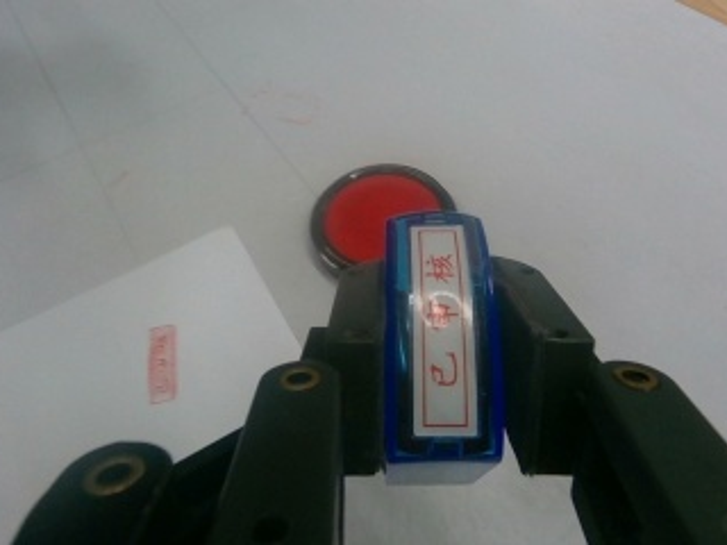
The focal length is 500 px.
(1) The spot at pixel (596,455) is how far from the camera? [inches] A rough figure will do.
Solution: I'd say 3 inches.
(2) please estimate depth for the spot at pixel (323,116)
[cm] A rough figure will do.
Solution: I'd estimate 29 centimeters.
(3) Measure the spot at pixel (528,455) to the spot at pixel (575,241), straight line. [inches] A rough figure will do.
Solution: It's about 7 inches.
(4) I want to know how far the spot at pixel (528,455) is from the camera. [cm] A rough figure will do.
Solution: The depth is 8 centimeters.
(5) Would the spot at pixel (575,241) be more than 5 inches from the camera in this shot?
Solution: yep
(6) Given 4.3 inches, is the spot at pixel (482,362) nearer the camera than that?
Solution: yep
